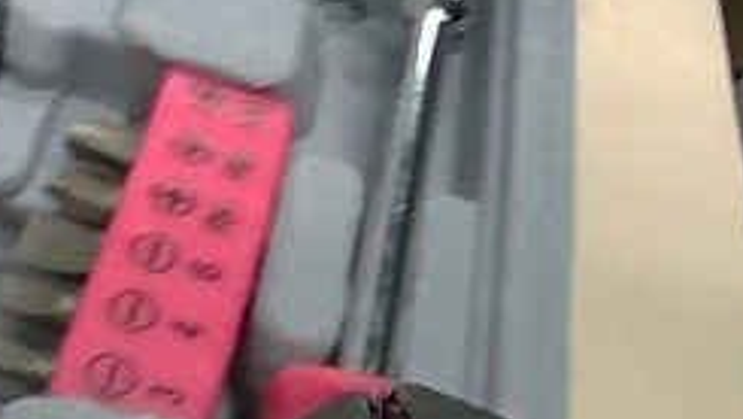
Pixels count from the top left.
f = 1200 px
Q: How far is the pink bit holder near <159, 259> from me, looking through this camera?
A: 121 mm.
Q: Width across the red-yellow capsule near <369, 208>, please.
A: Red-yellow capsule not found.
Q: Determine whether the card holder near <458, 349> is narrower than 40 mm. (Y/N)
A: Can't see any card holder.
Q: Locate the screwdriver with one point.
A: <423, 77>
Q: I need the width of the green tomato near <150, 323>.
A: No green tomato in view.
